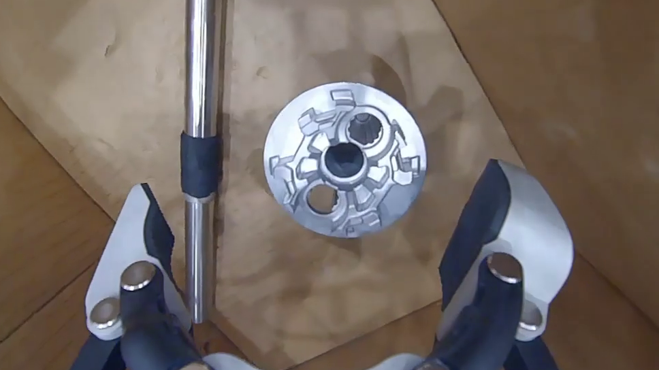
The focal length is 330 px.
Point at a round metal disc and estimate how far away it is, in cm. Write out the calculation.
Location: (349, 139)
Edge pixels: (289, 103), (401, 215)
Apparent span = sqrt((401 - 289)**2 + (215 - 103)**2) = 158 px
Actual span ~ 5.7 cm
Depth = focal length * actual span / apparent span = 330 * 5.7 / 158 = 11.9 cm
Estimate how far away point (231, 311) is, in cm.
21.8
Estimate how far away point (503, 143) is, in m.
0.165
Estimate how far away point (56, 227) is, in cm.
17.5
